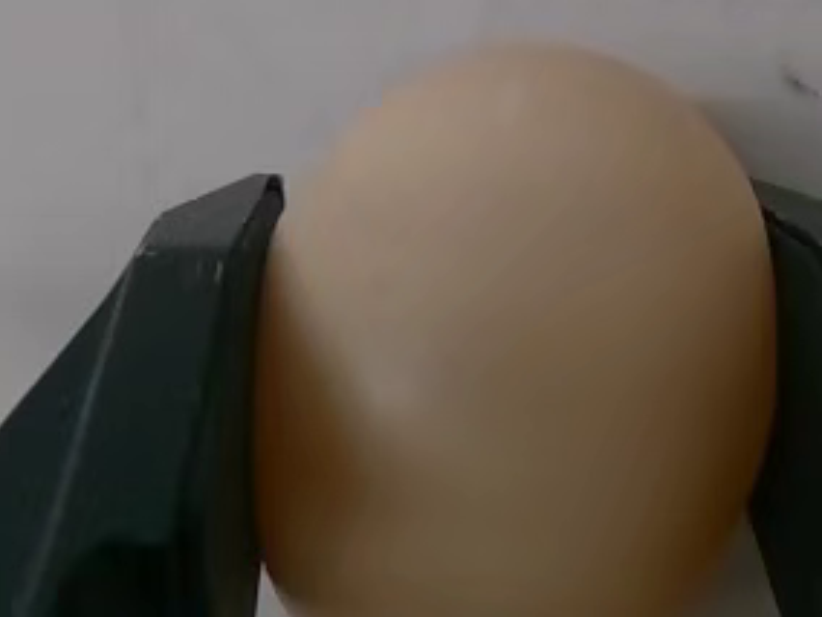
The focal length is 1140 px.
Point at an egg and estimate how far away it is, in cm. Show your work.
Position in the image: (507, 363)
Edge pixels: (259, 379), (774, 379)
Size in pixels = 774 - 259 = 515 px
Physical size ≈ 3.6 cm
Depth = focal length * physical size / size in pixels = 1140 * 3.6 / 515 = 8.0 cm
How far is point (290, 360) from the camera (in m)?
0.079
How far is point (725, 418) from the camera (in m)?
0.077
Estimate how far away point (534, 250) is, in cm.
7.5
